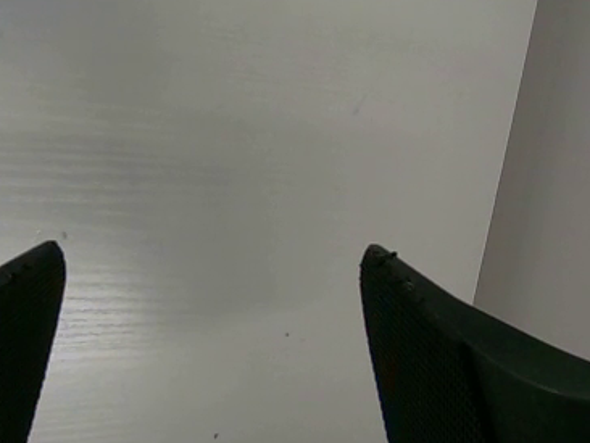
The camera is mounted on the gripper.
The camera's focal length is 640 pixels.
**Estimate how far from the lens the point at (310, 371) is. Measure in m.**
0.337 m, roughly.

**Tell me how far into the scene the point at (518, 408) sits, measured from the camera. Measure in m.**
Roughly 0.072 m from the viewpoint.

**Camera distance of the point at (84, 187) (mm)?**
239 mm.

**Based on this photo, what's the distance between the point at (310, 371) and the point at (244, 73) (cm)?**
That's roughly 16.0 cm.

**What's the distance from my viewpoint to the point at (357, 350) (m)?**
Somewhere near 0.352 m.

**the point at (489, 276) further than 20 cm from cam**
Yes

